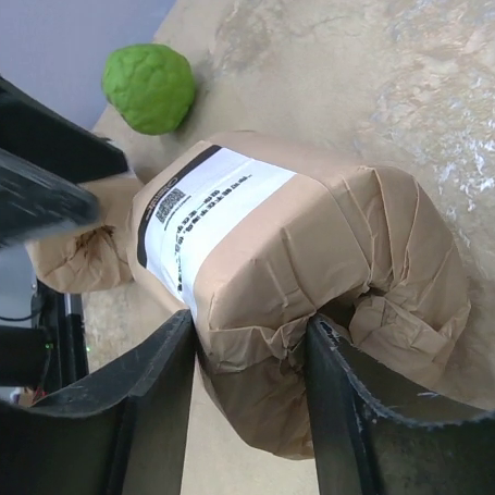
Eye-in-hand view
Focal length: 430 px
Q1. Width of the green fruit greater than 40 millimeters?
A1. yes

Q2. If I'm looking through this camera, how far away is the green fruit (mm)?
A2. From where the picture was taken, the green fruit is about 335 millimeters away.

